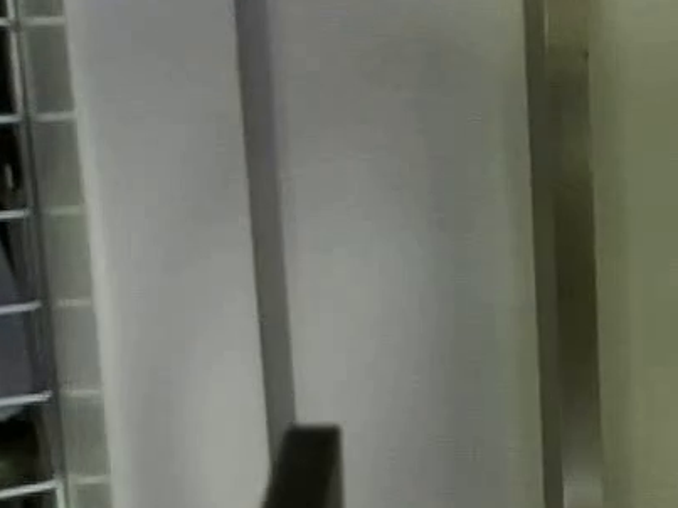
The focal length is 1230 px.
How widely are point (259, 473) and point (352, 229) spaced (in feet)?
0.213

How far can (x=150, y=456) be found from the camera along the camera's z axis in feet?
0.965

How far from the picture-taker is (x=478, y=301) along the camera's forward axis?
32.8 cm

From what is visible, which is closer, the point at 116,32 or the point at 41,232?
the point at 116,32

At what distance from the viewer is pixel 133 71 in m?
0.287

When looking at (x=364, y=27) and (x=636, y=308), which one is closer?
(x=364, y=27)

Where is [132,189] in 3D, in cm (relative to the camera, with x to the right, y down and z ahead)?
(-4.7, -1.4, 28.8)

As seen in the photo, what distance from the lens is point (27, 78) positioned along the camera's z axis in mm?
467

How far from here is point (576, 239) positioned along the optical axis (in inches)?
12.22

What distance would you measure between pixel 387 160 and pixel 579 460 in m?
0.092

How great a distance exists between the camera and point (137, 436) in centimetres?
29.2

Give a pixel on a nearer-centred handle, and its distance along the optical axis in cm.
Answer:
[567,226], 31.0 cm

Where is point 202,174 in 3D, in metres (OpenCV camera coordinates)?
(-0.031, -0.018, 0.293)

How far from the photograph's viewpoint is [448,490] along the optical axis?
329 millimetres

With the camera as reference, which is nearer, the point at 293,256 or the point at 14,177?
the point at 293,256

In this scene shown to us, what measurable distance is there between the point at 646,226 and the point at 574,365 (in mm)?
56

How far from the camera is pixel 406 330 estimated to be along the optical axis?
1.049 ft
